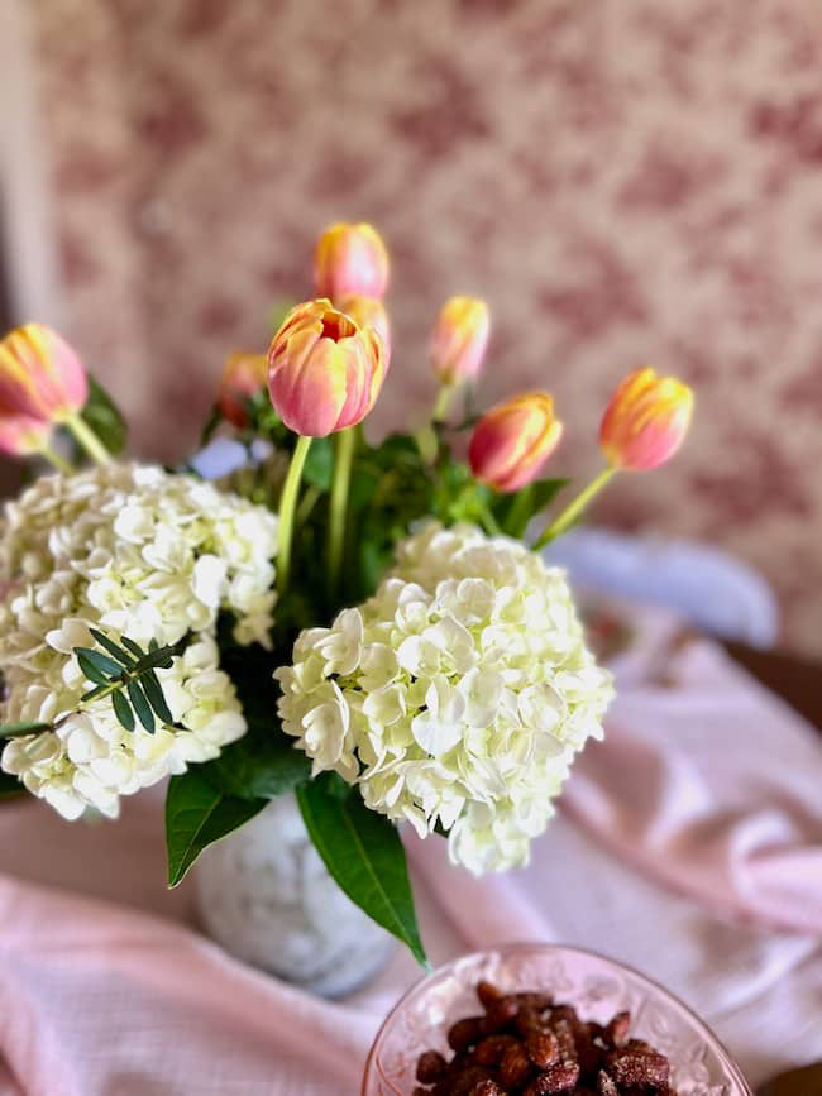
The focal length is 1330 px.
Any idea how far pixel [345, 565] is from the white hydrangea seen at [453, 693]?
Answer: 18.2 cm
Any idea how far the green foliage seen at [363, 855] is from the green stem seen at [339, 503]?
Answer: 18.4 cm
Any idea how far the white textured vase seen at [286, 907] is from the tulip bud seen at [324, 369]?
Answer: 32.2 cm
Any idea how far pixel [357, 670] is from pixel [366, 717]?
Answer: 2.5 cm
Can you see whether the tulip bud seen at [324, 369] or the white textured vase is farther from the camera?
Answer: the white textured vase
